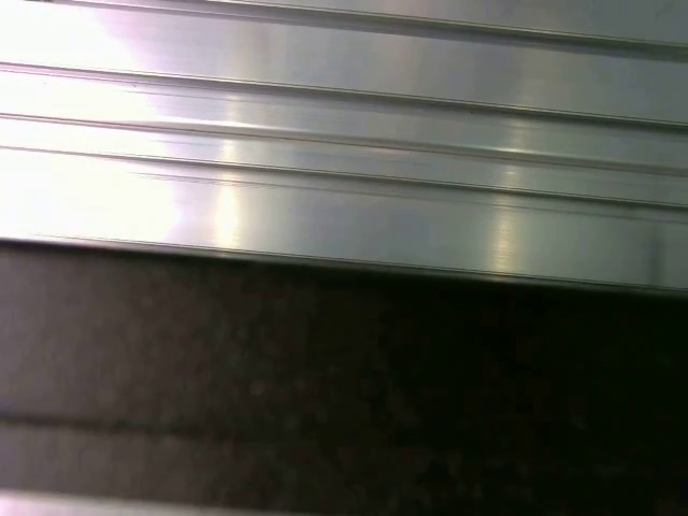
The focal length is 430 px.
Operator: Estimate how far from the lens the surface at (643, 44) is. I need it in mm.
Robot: Approx. 195mm
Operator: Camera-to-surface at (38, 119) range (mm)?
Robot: Approx. 192mm
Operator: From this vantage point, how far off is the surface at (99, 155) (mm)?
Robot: Approx. 194mm
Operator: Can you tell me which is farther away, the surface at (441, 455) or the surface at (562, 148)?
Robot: The surface at (562, 148)
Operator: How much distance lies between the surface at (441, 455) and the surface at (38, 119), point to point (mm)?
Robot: Approx. 219mm
